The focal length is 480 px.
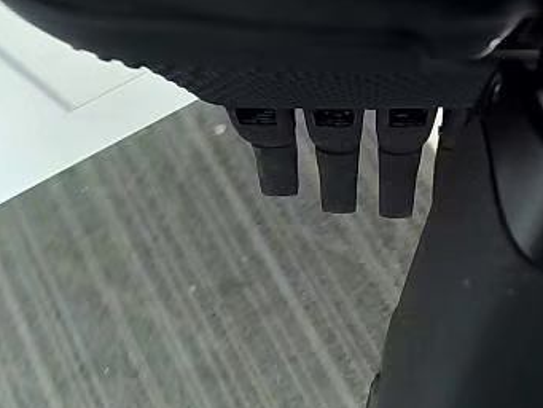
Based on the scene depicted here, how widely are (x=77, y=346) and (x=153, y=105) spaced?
1.001 ft

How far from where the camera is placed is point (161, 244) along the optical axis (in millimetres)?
640

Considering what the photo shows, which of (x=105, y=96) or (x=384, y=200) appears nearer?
(x=384, y=200)

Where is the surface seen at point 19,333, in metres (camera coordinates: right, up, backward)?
(-0.289, -0.153, -0.650)

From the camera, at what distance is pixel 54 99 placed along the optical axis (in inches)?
23.15

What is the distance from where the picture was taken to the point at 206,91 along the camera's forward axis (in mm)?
89

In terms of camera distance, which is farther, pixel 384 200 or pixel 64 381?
pixel 64 381

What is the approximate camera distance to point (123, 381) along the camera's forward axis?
61.1 centimetres

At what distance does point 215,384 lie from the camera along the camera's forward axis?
0.588 meters

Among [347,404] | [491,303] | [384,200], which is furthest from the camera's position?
[347,404]

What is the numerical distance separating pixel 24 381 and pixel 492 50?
0.690 m

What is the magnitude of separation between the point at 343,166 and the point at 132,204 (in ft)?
1.761

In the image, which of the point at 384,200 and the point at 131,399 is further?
the point at 131,399

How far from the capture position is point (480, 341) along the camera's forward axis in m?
0.059

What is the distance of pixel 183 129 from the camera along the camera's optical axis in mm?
671

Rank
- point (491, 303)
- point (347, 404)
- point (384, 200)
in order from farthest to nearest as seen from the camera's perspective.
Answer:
point (347, 404) → point (384, 200) → point (491, 303)

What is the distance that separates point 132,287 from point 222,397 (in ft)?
0.561

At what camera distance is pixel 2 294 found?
0.666 metres

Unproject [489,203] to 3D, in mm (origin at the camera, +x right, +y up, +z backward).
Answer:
(27, 0, -56)

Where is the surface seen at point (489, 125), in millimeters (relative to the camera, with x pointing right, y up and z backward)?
(28, 10, -57)

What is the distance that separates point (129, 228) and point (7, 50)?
0.779 ft

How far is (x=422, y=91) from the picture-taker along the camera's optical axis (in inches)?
2.96

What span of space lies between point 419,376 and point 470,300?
1.9 centimetres
